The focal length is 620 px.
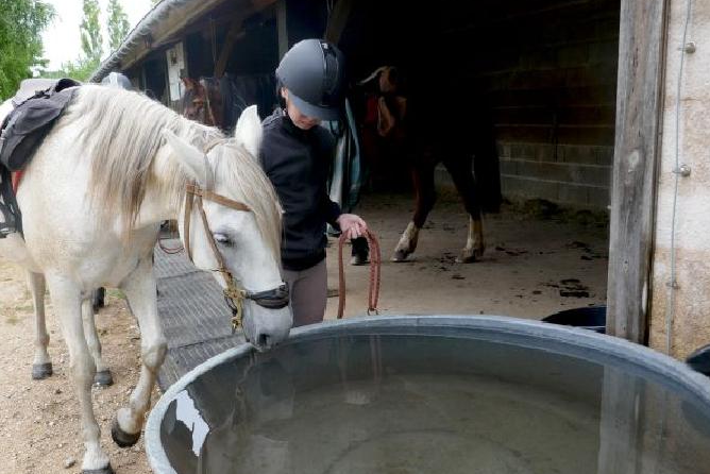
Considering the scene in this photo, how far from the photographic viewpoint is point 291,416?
2075 mm

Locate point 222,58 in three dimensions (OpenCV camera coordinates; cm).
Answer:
(-162, -217, 754)

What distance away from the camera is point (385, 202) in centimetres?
932

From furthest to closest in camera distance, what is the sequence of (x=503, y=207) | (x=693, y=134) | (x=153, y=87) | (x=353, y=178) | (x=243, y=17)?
(x=153, y=87)
(x=503, y=207)
(x=243, y=17)
(x=353, y=178)
(x=693, y=134)

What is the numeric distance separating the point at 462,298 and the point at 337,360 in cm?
238

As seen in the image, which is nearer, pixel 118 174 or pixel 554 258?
pixel 118 174

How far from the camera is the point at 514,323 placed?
2182 millimetres

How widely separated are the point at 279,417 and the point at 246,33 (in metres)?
8.03

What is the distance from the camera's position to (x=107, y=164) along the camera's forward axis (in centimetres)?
226

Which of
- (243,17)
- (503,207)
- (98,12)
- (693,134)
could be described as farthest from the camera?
(98,12)

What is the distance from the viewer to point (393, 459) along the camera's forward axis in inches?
75.6

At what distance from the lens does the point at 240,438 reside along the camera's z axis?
1903 mm

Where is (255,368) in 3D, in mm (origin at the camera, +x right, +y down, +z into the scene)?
(-340, 450, 2085)

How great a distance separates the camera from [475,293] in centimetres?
462

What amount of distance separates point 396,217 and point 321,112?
5954 mm

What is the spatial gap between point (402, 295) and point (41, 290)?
8.20 ft

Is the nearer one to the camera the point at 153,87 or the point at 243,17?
the point at 243,17

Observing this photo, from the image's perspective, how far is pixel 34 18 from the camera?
24344 millimetres

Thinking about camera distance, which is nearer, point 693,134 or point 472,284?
point 693,134

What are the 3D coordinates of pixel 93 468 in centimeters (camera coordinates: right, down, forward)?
(-119, 105, 269)

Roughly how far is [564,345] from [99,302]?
4274 millimetres

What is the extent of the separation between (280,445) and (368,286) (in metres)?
3.06

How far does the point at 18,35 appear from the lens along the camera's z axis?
2398 centimetres
